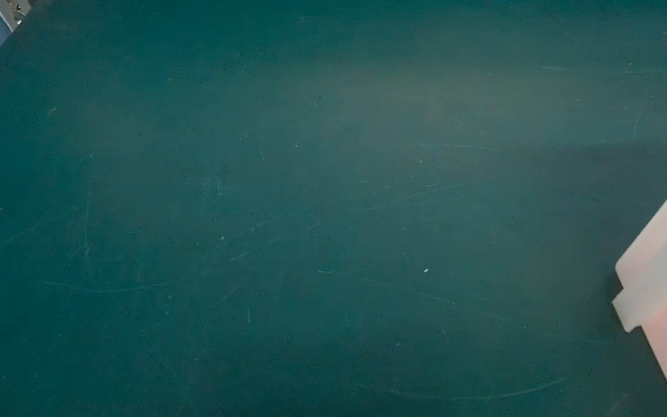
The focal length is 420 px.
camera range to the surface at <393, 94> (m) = 0.268
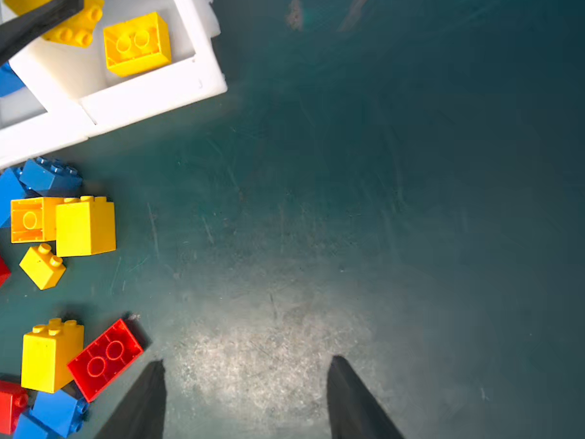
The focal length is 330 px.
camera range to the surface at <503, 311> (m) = 0.238
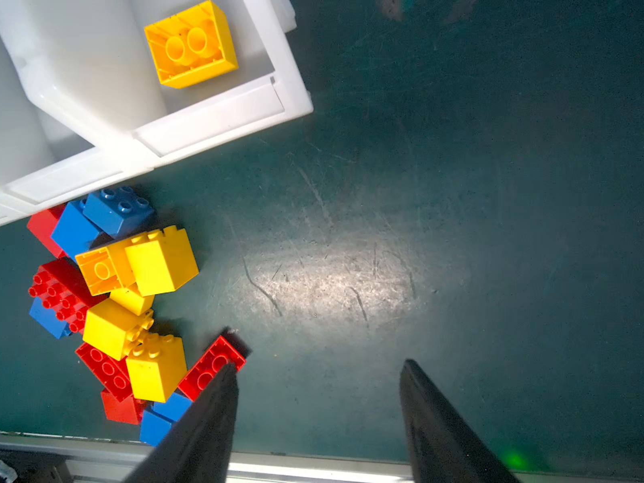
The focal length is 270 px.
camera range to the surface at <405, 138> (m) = 0.181
